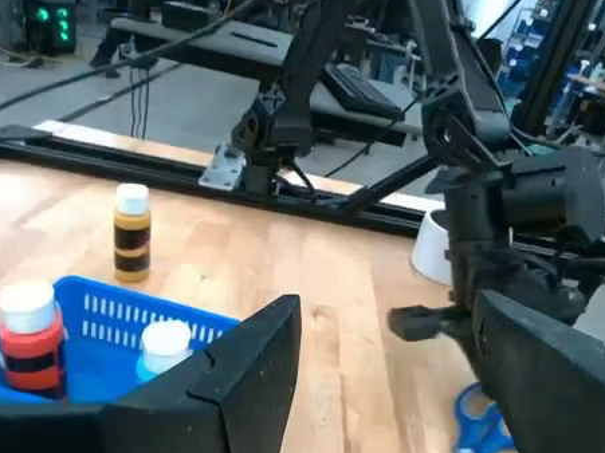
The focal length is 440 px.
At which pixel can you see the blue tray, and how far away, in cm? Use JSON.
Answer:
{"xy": [89, 326], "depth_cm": 38.3}

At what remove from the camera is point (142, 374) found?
27.3cm

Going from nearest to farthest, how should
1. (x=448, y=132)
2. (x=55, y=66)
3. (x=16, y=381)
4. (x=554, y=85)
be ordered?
1. (x=16, y=381)
2. (x=448, y=132)
3. (x=554, y=85)
4. (x=55, y=66)

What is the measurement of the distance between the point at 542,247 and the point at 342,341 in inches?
18.06

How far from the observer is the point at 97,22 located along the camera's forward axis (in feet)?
16.86

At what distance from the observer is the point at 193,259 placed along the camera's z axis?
0.52 meters

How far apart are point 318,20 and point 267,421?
1.680 ft

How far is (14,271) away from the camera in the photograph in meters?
0.45

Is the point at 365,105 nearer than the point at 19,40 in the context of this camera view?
Yes

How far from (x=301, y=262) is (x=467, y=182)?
265mm

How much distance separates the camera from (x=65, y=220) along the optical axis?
542 mm

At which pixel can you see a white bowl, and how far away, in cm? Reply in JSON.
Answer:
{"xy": [429, 247], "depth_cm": 57.4}

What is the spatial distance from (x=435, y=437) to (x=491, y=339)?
31.4 cm

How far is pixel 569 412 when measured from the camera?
0.213 feet

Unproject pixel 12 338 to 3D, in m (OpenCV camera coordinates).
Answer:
(-0.175, 0.068, 0.280)

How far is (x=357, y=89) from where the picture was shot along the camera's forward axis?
1.14 meters

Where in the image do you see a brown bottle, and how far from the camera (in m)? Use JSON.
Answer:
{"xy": [132, 232], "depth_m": 0.438}

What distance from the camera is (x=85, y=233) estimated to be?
20.75 inches

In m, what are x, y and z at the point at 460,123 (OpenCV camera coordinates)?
(0.132, -0.085, 0.351)

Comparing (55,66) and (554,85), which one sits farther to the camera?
(55,66)
